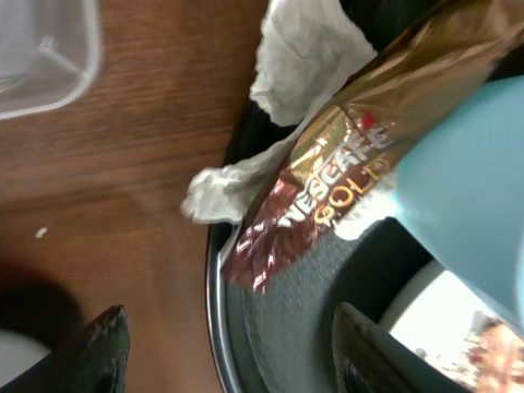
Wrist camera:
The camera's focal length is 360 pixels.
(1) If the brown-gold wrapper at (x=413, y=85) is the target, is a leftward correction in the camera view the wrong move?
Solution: Yes.
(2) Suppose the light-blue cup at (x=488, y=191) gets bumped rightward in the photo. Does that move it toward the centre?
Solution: No.
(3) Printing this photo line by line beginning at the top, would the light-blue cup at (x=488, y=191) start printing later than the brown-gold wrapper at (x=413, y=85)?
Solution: Yes.
